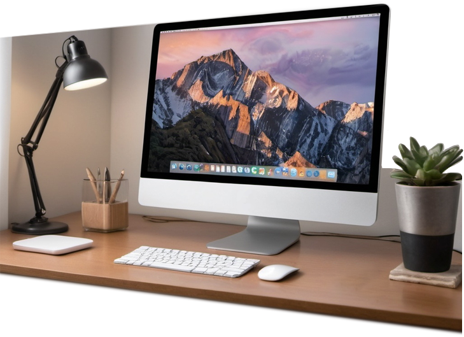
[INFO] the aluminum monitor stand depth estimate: 5.7 feet.
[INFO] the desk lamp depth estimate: 5.8 feet.
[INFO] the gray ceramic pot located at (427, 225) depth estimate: 4.8 feet.
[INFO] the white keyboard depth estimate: 5.0 feet.
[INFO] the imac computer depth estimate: 5.6 feet.
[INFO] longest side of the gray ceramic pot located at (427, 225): 0.5 feet.
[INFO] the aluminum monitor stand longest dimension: 0.7 feet.
